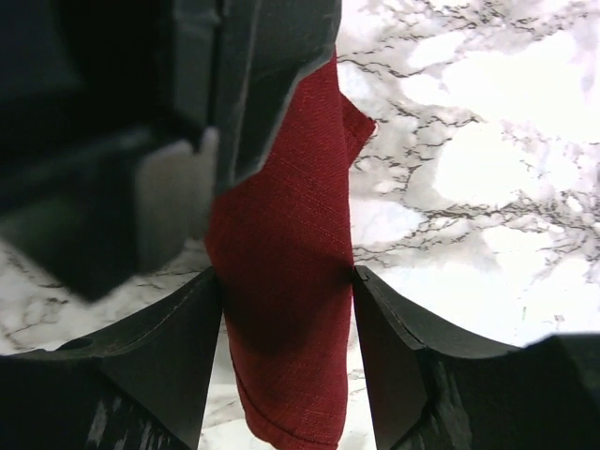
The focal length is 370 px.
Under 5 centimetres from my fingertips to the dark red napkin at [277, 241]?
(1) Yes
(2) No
(1)
